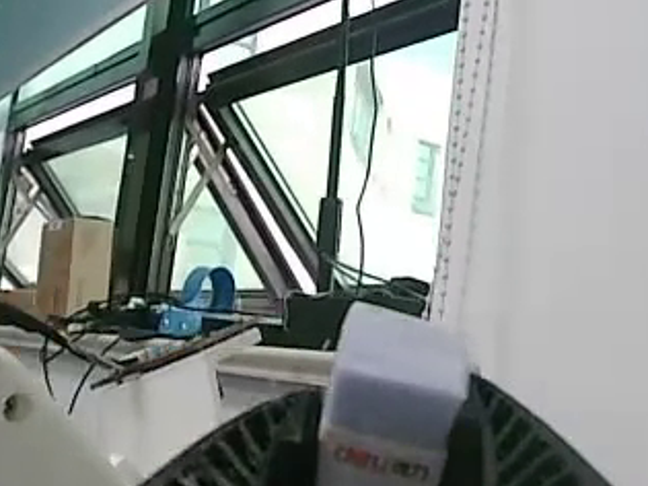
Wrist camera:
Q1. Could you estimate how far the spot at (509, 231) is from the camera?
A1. 0.689 m

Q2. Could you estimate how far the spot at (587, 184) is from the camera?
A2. 0.634 m

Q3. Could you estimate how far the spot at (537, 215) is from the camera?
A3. 0.667 m

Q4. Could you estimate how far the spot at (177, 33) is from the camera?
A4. 1.616 m

